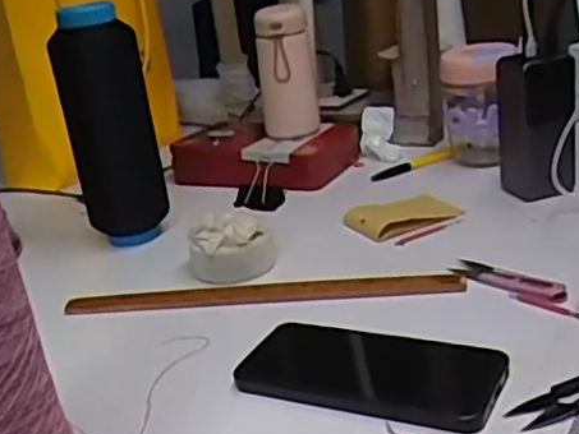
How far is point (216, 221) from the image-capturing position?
0.696 meters

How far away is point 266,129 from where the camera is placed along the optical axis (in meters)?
1.058

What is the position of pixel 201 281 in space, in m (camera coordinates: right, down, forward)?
(-0.078, 0.057, 0.696)

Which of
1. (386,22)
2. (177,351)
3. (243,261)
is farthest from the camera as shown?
(386,22)

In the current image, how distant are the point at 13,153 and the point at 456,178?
24.13 inches

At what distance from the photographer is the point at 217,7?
1.117 m

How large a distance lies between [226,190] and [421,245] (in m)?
0.322

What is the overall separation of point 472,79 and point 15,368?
66.8 cm

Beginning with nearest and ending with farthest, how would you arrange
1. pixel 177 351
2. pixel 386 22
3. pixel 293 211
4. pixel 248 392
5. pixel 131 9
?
pixel 248 392
pixel 177 351
pixel 293 211
pixel 131 9
pixel 386 22

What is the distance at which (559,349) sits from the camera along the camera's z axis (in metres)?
0.515

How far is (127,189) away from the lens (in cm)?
82.4

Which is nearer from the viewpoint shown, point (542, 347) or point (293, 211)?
point (542, 347)

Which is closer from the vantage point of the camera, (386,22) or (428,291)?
(428,291)

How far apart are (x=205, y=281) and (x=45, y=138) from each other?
1.464ft

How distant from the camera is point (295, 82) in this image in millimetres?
936

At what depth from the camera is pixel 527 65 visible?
74.3 centimetres

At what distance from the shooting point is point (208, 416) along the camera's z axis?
49.7 centimetres

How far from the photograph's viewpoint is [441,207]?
2.536 feet

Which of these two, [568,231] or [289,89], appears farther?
[289,89]

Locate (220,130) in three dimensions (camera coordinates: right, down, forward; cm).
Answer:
(-9.1, -11.3, 103.8)

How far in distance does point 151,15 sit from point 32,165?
0.269 m

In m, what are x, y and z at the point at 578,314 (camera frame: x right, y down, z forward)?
(0.204, 0.069, 0.560)

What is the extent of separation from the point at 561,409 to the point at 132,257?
0.465 meters
